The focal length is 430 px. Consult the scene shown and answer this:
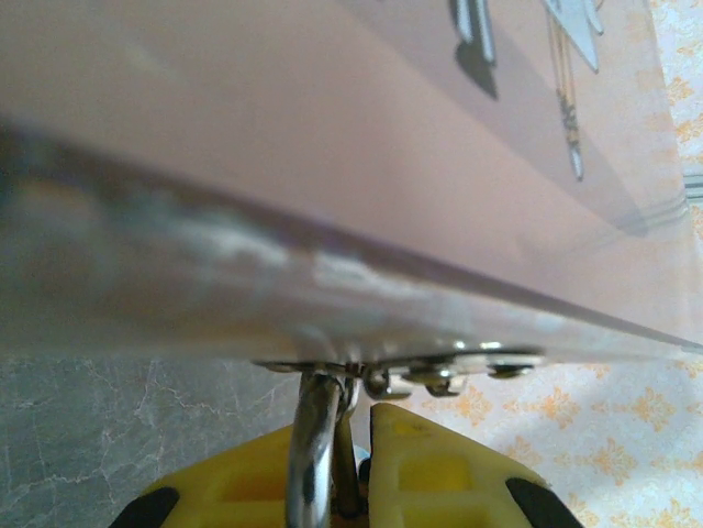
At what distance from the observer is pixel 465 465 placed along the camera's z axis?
6.6 cm

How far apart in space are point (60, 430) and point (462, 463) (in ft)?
0.439

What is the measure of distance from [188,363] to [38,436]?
0.261 feet

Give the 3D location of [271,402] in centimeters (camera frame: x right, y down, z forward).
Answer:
(-5.2, 9.7, 30.5)

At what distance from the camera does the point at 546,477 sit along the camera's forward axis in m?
0.598

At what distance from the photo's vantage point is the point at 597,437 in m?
0.601

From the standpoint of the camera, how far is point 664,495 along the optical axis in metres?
0.560

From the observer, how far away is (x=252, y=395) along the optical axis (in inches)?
10.78

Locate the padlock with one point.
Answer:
(311, 424)

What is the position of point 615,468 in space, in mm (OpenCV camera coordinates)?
(367, 276, 583)

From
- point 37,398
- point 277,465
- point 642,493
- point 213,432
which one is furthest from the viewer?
point 642,493

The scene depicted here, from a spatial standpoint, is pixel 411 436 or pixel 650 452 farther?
pixel 650 452

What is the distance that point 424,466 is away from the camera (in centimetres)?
7.1

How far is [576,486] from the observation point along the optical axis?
0.586 metres

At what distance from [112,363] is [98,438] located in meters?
0.026

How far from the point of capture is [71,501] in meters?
0.141

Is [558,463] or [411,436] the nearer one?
[411,436]

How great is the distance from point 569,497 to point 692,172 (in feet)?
1.715
